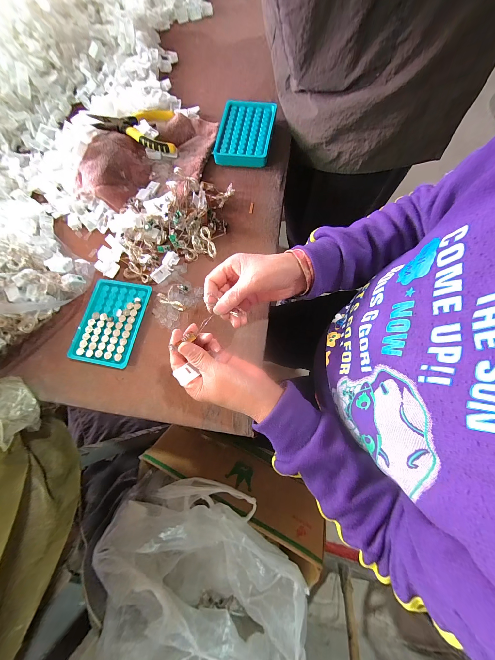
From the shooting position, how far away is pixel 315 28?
0.29 m

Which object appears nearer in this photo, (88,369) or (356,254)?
(356,254)

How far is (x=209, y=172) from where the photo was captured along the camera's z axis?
43.3 centimetres

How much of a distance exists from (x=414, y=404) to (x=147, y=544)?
47.1 centimetres

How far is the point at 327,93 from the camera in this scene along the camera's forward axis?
0.35 m

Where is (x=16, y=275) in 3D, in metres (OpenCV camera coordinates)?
(-0.331, -0.077, 0.331)

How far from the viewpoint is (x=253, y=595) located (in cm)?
41.9

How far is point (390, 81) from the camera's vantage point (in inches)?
12.14

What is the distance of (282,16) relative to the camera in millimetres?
298

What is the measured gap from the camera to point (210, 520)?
39.5 cm

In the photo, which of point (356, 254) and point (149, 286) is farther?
point (149, 286)

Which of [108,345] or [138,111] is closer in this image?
[108,345]

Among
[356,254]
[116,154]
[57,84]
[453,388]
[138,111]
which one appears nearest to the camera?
[453,388]

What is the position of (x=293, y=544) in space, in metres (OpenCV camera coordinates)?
(0.088, 0.414, 0.447)

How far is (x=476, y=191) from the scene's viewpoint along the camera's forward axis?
18.7cm

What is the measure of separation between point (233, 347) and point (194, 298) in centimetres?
10.0

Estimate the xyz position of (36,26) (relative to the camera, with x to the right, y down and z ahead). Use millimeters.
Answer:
(-438, -631, 481)

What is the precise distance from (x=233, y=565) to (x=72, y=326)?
50.5cm

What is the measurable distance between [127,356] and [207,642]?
0.51 meters

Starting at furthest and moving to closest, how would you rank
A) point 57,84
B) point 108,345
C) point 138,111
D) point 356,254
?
1. point 57,84
2. point 138,111
3. point 108,345
4. point 356,254

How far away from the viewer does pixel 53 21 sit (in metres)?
0.50

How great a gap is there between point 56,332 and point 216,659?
0.60 meters

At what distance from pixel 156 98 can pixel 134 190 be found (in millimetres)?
233
